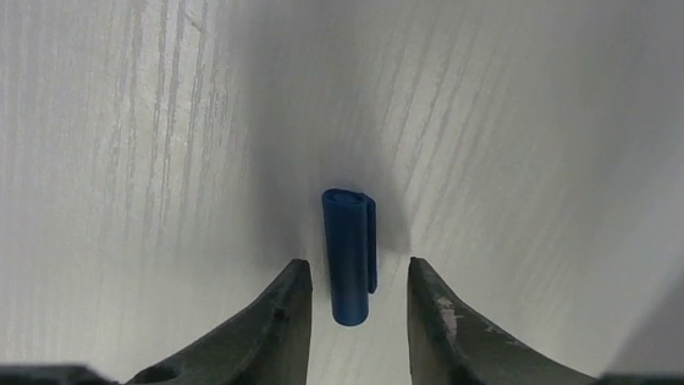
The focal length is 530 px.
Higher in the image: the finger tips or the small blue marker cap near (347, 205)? The small blue marker cap near (347, 205)
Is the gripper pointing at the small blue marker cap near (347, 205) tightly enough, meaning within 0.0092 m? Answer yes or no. No
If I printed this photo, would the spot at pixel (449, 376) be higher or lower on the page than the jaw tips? Lower
